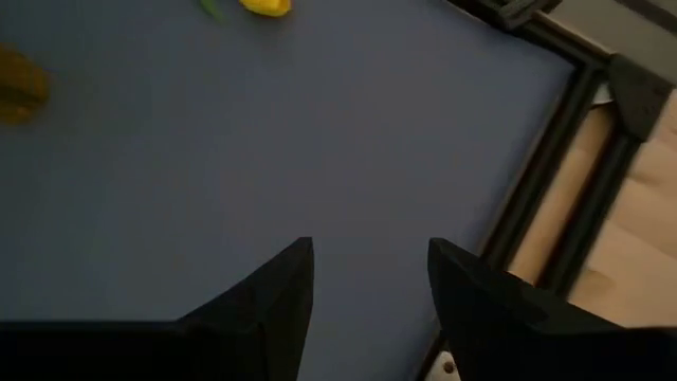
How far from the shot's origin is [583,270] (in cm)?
29.3

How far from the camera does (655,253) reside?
300 mm

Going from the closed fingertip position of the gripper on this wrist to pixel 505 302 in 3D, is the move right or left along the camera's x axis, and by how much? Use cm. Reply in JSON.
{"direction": "right", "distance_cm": 2.1}

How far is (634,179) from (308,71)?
0.31 meters

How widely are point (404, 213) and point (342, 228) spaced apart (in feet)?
0.19

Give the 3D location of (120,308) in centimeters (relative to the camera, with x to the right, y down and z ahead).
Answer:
(-18.4, 9.7, 28.2)

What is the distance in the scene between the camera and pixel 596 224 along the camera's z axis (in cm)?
29.3

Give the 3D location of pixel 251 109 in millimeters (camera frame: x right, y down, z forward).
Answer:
(-81, -74, 307)

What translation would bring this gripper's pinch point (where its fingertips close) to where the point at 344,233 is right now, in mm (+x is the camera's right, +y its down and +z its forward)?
(-9, 18, 190)

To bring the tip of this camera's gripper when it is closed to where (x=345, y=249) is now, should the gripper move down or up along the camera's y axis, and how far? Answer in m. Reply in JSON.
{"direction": "down", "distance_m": 0.031}

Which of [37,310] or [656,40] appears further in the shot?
[656,40]

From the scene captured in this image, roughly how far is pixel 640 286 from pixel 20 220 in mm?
533

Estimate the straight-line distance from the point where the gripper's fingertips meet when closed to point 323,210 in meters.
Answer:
0.19

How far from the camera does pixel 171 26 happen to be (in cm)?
31.2

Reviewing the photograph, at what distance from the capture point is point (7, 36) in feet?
0.99

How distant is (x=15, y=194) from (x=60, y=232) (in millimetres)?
51

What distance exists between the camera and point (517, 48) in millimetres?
328

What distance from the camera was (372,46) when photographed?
320 mm

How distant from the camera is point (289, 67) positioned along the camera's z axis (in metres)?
0.31

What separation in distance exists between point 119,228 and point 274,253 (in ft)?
0.44

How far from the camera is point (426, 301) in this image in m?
0.30

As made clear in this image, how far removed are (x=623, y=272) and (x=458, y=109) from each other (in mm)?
201

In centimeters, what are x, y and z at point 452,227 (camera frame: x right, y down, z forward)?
(9.8, 3.1, 30.5)
